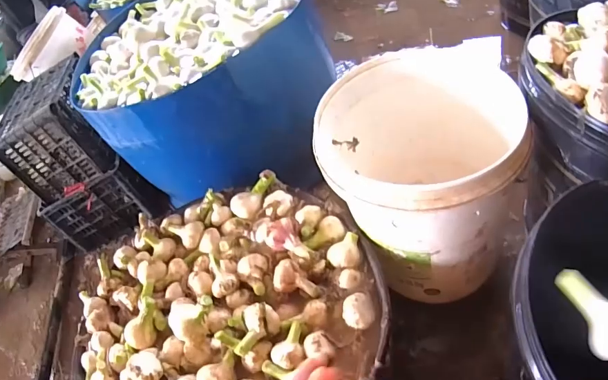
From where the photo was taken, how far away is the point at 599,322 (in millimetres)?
294

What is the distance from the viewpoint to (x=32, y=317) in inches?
45.91

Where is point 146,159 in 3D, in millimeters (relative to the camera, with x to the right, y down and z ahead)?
(-348, -78, 916)

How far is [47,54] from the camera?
1231 mm

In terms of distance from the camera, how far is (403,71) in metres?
0.70

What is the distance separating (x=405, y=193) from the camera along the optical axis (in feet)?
1.71

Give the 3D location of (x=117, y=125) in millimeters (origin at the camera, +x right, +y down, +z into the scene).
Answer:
(-375, -146, 813)

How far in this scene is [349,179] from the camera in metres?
0.57

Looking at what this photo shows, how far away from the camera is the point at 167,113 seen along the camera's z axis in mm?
806

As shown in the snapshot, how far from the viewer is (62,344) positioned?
1.07m

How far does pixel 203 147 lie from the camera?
0.95m

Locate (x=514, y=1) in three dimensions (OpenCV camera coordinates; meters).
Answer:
(0.645, -0.630, 1.150)
